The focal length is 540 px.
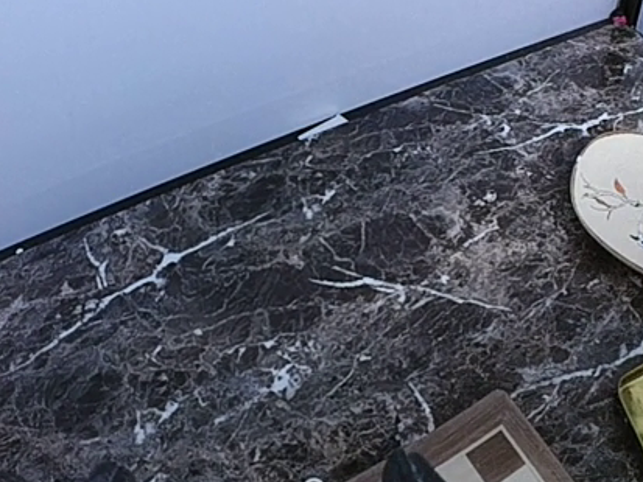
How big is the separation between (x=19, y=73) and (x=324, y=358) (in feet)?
1.163

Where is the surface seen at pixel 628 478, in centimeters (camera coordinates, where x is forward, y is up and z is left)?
(32.8, -17.6, -23.1)

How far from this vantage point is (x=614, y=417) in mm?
359

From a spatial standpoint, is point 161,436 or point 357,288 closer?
point 161,436

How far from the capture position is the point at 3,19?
35.7 cm

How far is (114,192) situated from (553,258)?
1.447 feet

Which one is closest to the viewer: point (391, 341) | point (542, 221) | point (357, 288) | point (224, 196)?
point (391, 341)

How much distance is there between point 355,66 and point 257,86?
4.70 inches

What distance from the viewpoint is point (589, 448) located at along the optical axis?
13.66 inches

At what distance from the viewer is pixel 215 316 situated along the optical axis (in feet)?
1.440

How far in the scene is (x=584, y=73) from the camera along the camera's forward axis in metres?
0.628

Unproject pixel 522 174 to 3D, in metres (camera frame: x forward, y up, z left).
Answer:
(0.520, 0.064, -0.206)

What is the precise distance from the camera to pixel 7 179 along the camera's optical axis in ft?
1.503

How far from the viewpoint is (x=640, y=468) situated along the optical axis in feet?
1.084

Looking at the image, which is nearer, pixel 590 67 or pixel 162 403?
pixel 162 403

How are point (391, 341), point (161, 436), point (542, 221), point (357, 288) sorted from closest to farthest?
point (161, 436), point (391, 341), point (357, 288), point (542, 221)

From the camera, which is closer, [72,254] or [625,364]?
[625,364]

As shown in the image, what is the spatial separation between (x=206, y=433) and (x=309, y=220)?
0.218 m

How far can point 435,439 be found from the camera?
0.340 m

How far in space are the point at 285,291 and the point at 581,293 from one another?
0.847 feet

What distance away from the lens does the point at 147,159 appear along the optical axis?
529 mm

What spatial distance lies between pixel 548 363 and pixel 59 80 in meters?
0.479

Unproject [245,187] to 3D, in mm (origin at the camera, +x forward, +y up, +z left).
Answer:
(530, 54, 76)
